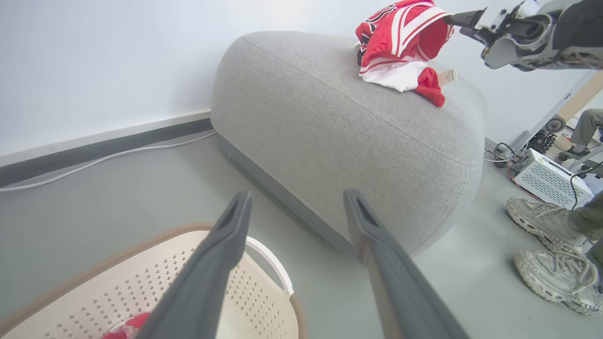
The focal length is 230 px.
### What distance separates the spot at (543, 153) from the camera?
Roughly 1.500 m from the viewpoint.

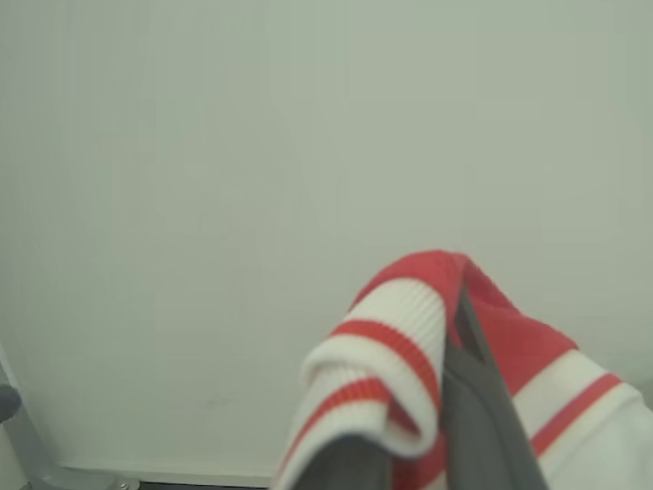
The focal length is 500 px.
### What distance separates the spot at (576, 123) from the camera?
Roughly 0.540 m from the viewpoint.

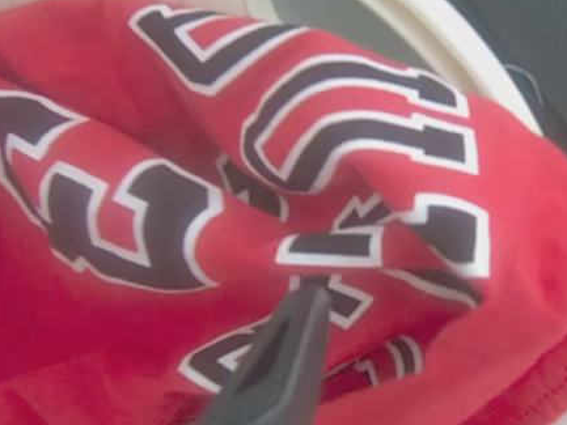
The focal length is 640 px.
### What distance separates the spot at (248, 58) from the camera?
Roughly 0.118 m from the viewpoint.

